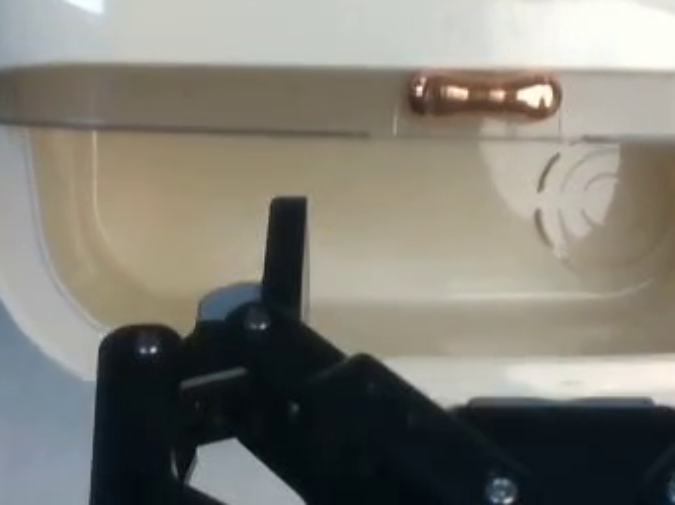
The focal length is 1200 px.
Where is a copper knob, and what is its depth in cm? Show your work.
Position in the image: (488, 95)
Edge pixels: (407, 90), (560, 98)
Size in the image = sqrt((560 - 407)^2 + (98 - 90)^2) = 153 px
Actual size: about 4.3 cm
Distance from the camera = focal length * actual size / size in the image = 1200 * 4.3 / 153 = 33.7 cm
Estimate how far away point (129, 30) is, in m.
0.334
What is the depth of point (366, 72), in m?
0.336
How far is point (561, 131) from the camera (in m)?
0.344
